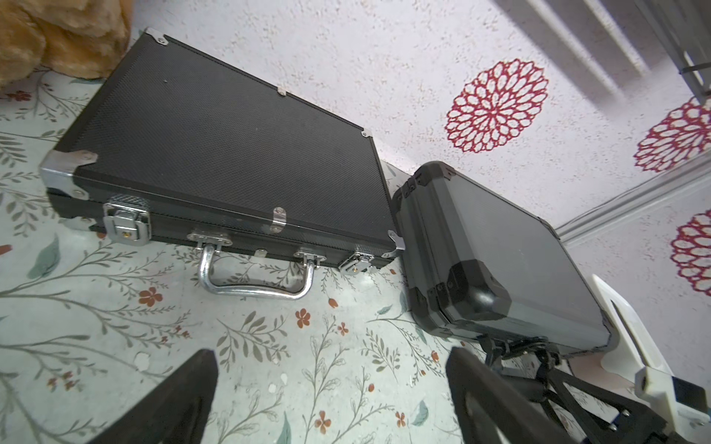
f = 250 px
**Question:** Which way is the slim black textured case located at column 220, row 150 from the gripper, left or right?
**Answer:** left

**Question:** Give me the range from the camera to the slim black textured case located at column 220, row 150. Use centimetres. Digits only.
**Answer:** 22.4

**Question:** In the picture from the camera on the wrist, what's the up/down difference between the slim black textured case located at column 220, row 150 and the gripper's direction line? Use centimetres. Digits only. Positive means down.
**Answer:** -3.9

